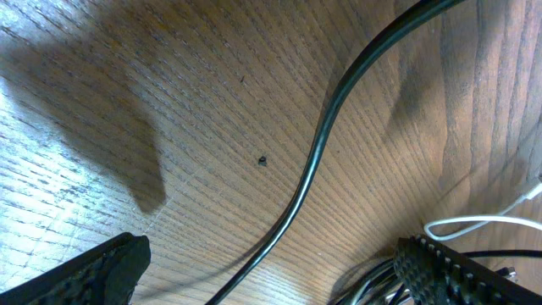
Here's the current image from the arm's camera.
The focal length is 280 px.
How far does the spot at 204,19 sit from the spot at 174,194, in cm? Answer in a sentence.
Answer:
The spot at 204,19 lies at a distance from the spot at 174,194 of about 6 centimeters.
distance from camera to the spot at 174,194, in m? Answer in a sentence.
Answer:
The spot at 174,194 is at a depth of 0.10 meters.
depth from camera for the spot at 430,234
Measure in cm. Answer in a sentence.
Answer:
The depth of the spot at 430,234 is 21 centimeters.
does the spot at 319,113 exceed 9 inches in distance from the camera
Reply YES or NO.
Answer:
NO
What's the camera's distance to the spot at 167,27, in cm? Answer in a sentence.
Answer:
The z-distance from the camera to the spot at 167,27 is 7 centimeters.
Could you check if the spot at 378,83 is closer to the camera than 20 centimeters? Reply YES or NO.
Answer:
YES
